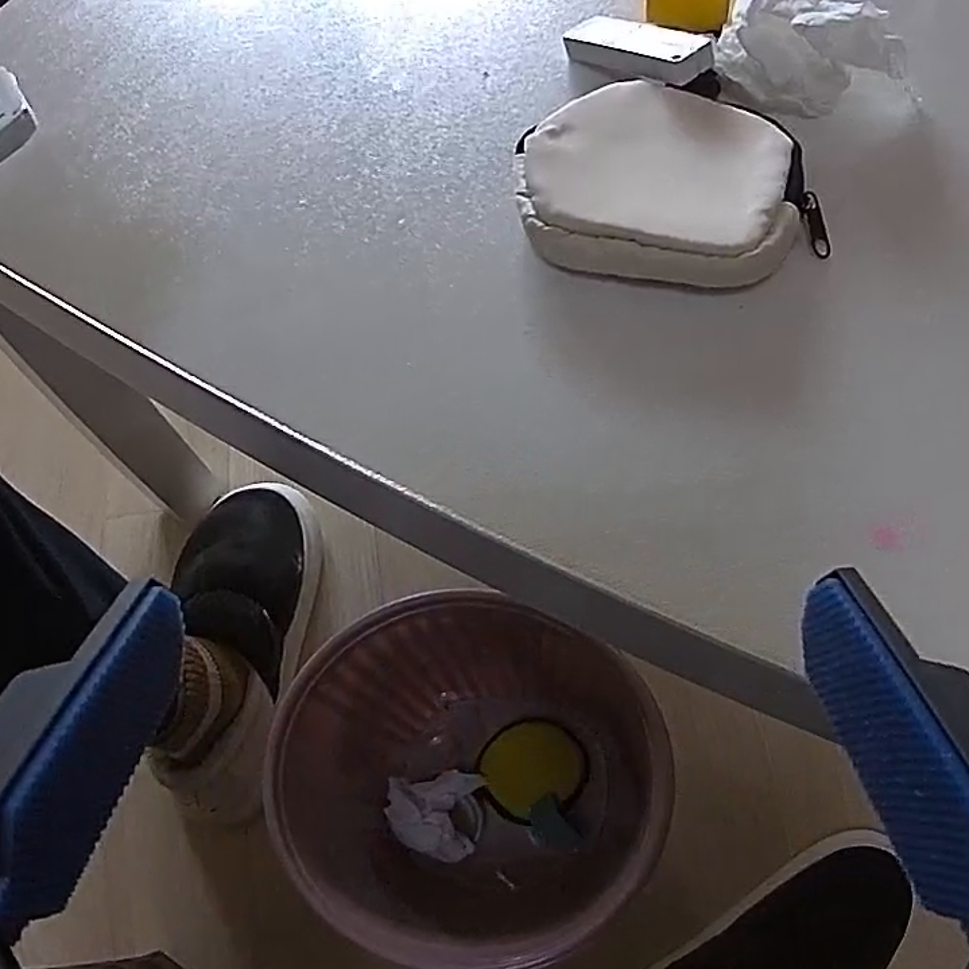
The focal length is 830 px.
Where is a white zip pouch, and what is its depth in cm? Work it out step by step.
Location: (665, 192)
Edge pixels: (515, 166), (812, 202)
Size in pixels = sqrt((812 - 515)**2 + (202 - 166)**2) = 299 px
Real size ~ 8.9 cm
Depth = focal length * real size / size in pixels = 830 * 8.9 / 299 = 24.7 cm
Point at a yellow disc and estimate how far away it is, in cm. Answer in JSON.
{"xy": [533, 758], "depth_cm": 54.3}
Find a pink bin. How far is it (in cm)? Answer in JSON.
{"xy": [355, 892], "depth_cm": 38.9}
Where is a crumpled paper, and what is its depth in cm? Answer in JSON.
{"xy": [813, 37], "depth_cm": 24.3}
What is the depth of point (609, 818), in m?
0.502
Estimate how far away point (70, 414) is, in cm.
53.6
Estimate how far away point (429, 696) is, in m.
0.535
